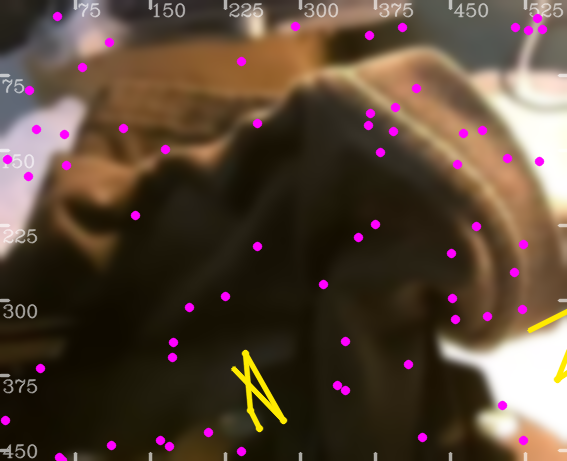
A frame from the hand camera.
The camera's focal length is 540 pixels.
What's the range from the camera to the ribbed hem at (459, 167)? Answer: Close to 0.079 m.
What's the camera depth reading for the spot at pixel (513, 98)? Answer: About 0.358 m.
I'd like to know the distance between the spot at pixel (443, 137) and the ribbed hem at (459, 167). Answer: About 0.007 m apart.
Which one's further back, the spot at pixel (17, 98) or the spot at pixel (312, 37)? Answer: The spot at pixel (17, 98) is further away.
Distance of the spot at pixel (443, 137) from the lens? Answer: 0.083 m from the camera.
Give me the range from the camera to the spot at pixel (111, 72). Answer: It's 0.396 m away.
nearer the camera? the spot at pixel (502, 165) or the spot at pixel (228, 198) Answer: I'd say the spot at pixel (502, 165).
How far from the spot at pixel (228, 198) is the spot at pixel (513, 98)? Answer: The distance is about 0.301 m.
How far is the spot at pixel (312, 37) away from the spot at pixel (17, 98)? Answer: Close to 0.351 m.
